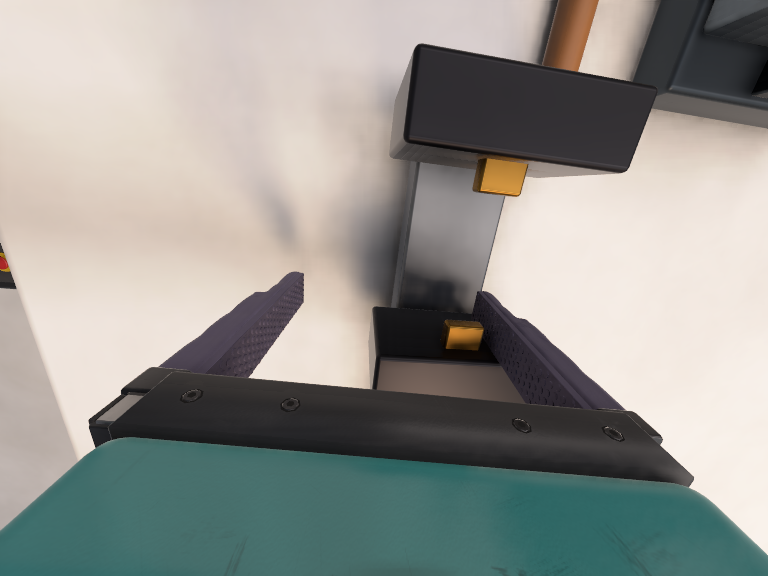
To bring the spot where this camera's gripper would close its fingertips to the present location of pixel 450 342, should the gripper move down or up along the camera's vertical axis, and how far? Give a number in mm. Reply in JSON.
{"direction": "down", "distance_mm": 27}

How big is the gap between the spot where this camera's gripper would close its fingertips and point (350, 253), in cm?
5.9

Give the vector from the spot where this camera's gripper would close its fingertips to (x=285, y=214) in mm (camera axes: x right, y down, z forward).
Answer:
(-85, -67, 17)

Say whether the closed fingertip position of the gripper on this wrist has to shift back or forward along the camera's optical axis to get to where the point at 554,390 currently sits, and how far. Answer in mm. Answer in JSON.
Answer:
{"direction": "back", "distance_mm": 97}

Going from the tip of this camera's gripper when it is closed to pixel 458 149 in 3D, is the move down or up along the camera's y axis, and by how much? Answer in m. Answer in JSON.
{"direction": "up", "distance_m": 0.069}

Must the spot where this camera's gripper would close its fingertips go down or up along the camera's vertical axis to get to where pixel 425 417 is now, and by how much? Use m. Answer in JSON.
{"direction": "down", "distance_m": 0.026}

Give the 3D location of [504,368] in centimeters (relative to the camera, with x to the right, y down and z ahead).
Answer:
(6.6, 4.4, 15.2)

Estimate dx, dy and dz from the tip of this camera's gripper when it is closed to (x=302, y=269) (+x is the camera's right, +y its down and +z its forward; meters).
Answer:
(-0.076, -0.023, 0.034)

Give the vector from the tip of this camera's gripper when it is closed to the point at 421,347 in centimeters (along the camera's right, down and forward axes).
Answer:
(1.9, 3.0, -3.8)

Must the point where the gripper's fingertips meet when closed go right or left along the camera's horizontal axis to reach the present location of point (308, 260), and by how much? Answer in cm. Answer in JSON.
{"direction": "left", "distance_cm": 7.0}

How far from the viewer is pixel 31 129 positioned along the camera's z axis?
19.3 cm

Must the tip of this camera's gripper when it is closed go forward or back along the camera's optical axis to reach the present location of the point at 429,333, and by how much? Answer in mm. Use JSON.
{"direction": "back", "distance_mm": 20}

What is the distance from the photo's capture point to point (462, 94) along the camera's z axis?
0.115 meters

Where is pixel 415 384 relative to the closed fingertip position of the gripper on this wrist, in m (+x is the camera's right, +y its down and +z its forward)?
(0.015, 0.051, -0.044)

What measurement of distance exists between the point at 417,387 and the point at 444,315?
7.3 cm

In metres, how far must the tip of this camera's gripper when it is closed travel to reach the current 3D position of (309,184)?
0.110

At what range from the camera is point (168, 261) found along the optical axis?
0.759 feet

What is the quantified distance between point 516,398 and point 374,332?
0.325ft

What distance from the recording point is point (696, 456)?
1.211ft

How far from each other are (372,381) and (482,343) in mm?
77
